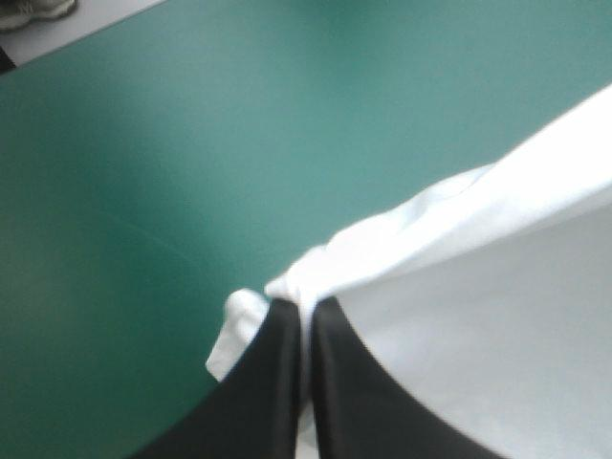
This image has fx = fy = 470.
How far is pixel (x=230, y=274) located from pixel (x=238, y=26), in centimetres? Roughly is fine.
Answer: 29
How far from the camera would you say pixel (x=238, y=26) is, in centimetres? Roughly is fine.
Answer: 54
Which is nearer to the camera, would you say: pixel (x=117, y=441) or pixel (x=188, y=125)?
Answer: pixel (x=117, y=441)
